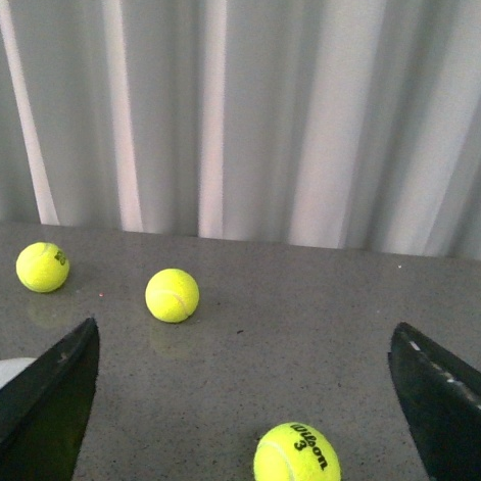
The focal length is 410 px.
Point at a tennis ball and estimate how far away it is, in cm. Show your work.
Location: (295, 453)
Endpoints: (255, 451), (334, 451)
Apparent size = 334 − 255 = 79 px
Actual size ≈ 6.1 cm
Depth = focal length × actual size ÷ apparent size = 410 × 6.1 ÷ 79 = 31.7 cm
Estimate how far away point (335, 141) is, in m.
0.615
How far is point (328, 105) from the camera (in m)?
0.591
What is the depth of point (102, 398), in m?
0.421
